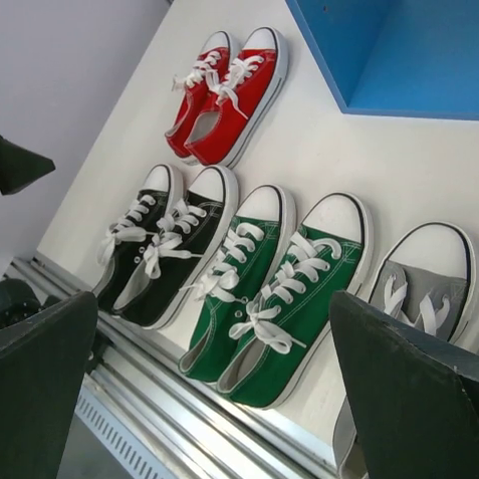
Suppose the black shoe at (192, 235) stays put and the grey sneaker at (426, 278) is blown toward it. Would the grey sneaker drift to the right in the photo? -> no
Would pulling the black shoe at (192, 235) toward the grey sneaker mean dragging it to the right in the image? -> yes
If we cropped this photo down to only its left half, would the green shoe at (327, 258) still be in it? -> no
